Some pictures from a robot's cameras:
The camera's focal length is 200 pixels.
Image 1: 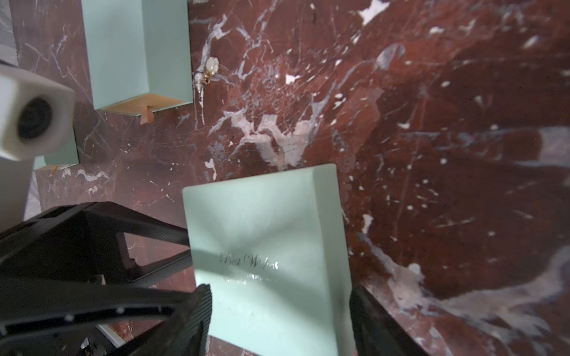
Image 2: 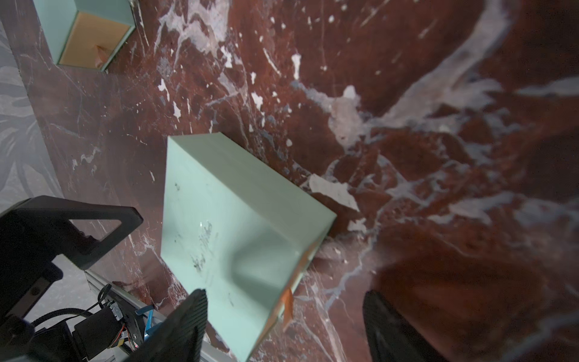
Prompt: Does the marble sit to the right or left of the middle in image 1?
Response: Right.

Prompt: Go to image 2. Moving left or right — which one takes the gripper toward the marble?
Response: Right.

